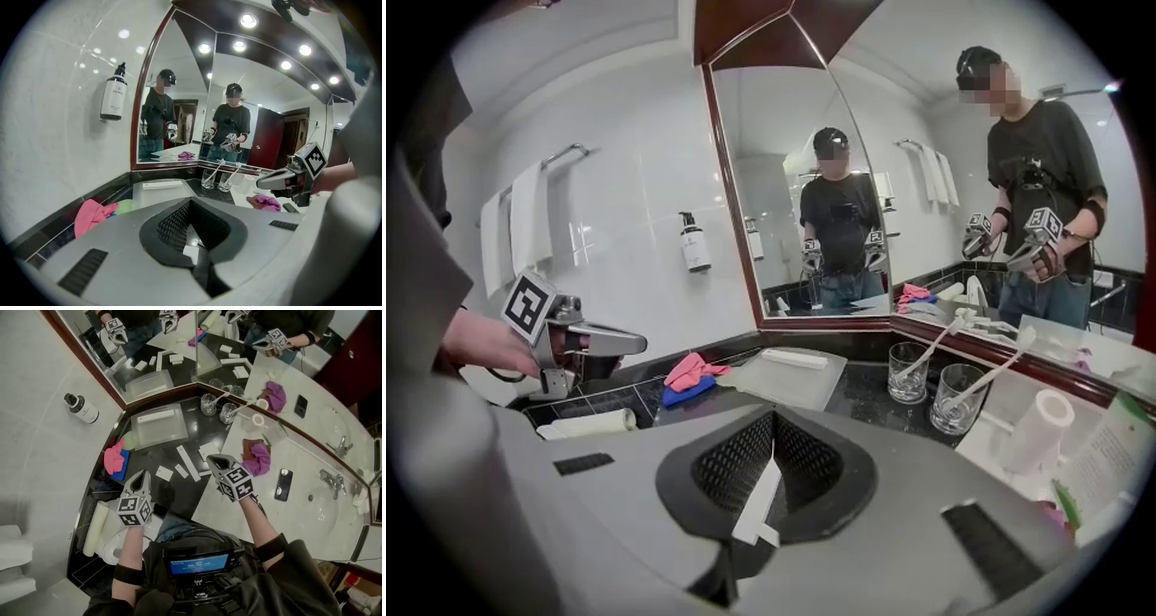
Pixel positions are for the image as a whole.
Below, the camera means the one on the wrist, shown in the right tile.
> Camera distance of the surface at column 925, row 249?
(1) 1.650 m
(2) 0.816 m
2
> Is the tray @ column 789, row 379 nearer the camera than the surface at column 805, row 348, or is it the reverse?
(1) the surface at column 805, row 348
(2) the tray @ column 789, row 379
2
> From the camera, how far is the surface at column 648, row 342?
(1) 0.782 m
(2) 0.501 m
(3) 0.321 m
2
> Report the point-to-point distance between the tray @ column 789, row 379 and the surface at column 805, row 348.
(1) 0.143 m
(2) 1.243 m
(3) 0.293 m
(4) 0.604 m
1
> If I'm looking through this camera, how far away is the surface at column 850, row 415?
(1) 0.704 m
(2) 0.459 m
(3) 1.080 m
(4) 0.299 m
4
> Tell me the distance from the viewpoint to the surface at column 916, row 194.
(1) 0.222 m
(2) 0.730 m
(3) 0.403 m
2
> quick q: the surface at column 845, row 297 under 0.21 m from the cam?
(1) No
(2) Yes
1
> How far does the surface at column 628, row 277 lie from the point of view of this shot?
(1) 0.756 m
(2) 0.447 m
2
